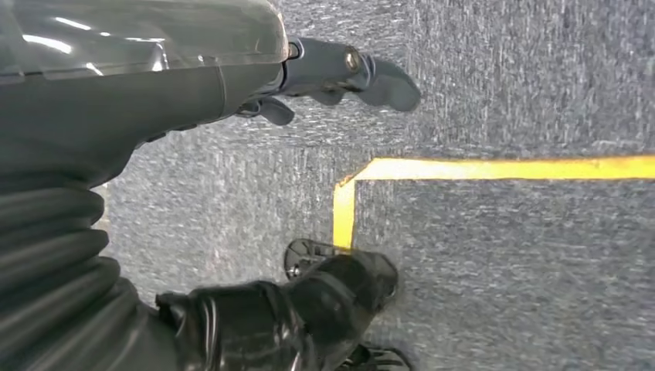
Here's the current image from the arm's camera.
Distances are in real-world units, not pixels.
Tell me the distance between the spot at pixel (495, 279) and the spot at pixel (529, 107). 0.09 m
Say the depth of the spot at pixel (561, 164). 0.16 m
How far does the spot at pixel (519, 293) sit from the spot at pixel (558, 79)? 0.11 m
Depth to the spot at pixel (529, 107), please. 0.17 m
Depth reading at the spot at pixel (495, 279)? 0.18 m
